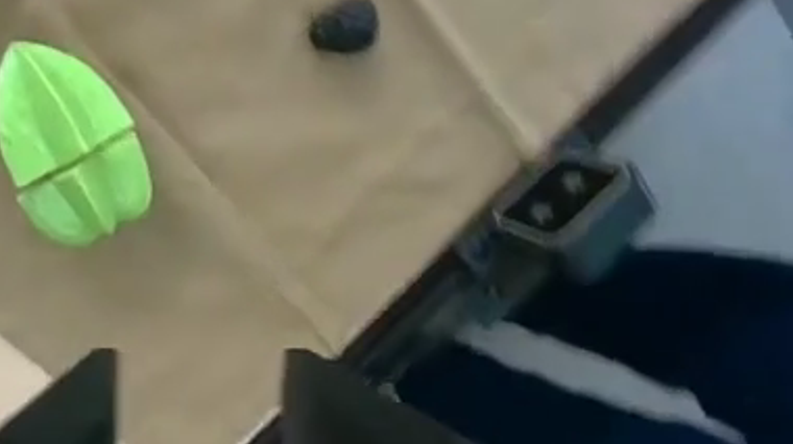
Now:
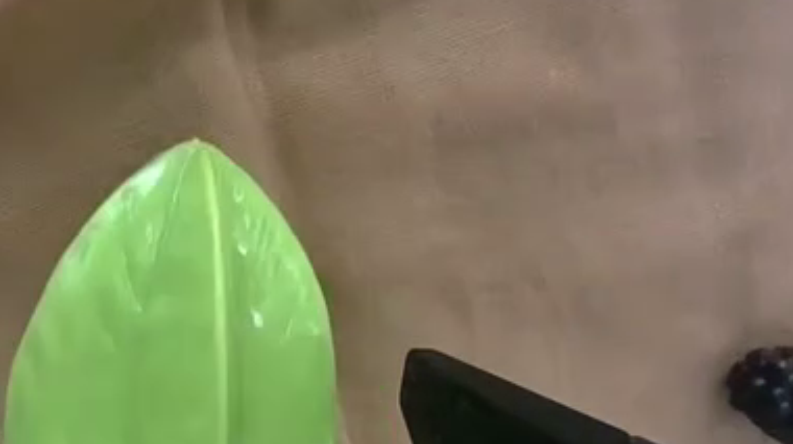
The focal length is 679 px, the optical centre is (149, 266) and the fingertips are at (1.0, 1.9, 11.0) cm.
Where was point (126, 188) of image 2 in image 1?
[1, 70]
